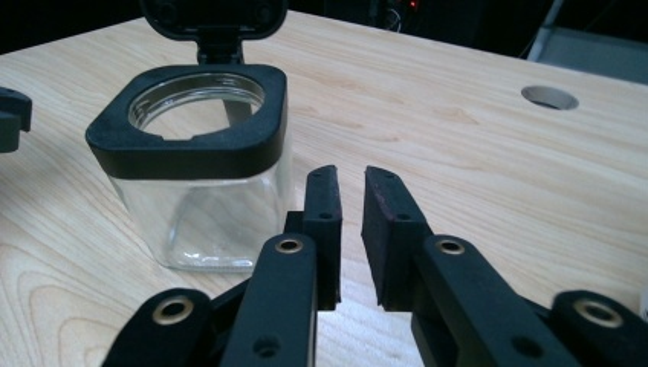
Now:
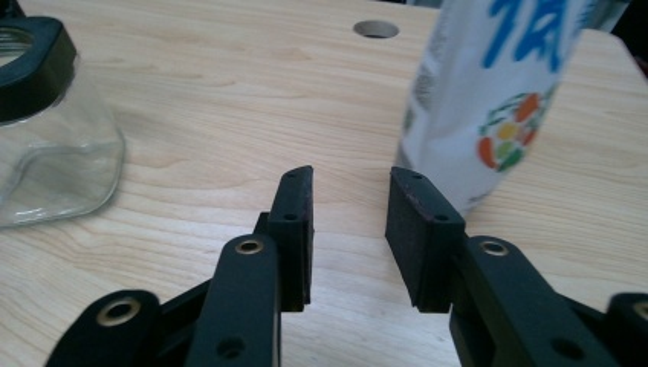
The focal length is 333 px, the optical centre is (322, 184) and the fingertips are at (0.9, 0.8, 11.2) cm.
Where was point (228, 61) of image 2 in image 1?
[388, 114]
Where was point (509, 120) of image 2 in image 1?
out of view
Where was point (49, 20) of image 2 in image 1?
[274, 70]
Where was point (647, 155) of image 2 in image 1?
out of view
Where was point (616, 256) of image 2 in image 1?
out of view
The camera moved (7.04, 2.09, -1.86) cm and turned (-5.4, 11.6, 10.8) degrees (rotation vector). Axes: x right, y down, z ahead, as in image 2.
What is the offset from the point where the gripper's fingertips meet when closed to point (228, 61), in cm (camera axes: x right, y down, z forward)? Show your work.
Match in image 1: (388, 114)
Lens distortion: small
Without the rotation = (388, 114) rotated by (5.4, -11.6, -10.8) degrees = (304, 77)
Disparity in x = 304 - 228 = 76 px
Pixels from centre = 304 - 322 = -18 px
Depth = (focal length · move right - pixels from centre · move ahead) / disparity = (333 · 7.04 - (-18) · (-1.86)) / 76 = (2344.32 - 33.48) / 76 = 2310.84 / 76 = 30.4 cm
Right of the camera = (x - centre x) · depth / focal length = (228 - 322) · 30.4 / 333 = -8.6 cm
Down from the camera = (y - centre y) · depth / focal length = (61 - 184) · 30.4 / 333 = -11.2 cm
Offset = (right, down, depth) - fingertips = (-8.6, -11.2, 30.4) - (0.9, 0.8, 11.2) = (-9.5, -12.0, 19.2) cm
Between the fingers? no
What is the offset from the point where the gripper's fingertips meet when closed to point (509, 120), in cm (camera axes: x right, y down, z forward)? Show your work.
Match in image 1: out of view, so can't triangulate
Depth by eye ≈ 12.7 cm
Right of the camera = (x - centre x) · depth / focal length = (509 - 322) · 12.7 / 333 = 7.1 cm
Down from the camera = (y - centre y) · depth / focal length = (120 - 184) · 12.7 / 333 = -2.4 cm
Offset = (right, down, depth) - fingertips = (7.1, -2.4, 12.7) - (0.9, 0.8, 11.2) = (6.2, -3.2, 1.5) cm
Between the fingers? no
